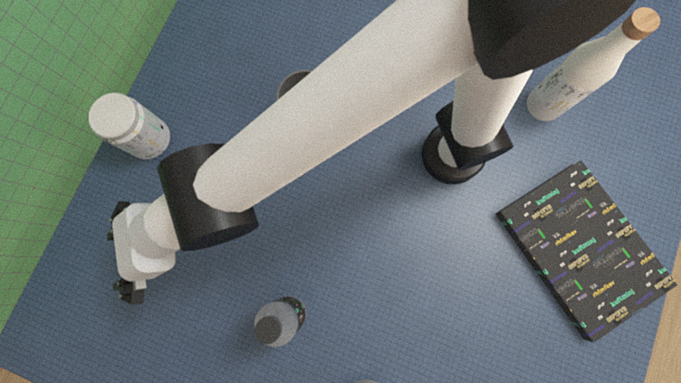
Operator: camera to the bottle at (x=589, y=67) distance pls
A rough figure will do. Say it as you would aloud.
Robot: five hundred seven millimetres
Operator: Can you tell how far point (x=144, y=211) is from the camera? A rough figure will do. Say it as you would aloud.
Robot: four hundred twelve millimetres
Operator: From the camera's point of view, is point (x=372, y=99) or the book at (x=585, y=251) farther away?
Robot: the book at (x=585, y=251)
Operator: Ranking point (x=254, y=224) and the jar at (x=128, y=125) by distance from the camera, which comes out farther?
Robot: the jar at (x=128, y=125)
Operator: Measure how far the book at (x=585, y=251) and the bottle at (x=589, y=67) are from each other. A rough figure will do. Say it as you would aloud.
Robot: two hundred sixty-eight millimetres
